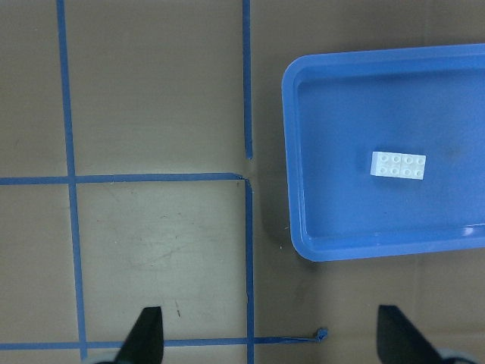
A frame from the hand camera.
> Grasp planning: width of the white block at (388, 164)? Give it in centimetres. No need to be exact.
3
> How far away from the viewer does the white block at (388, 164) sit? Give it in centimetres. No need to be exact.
46
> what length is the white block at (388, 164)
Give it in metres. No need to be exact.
0.07
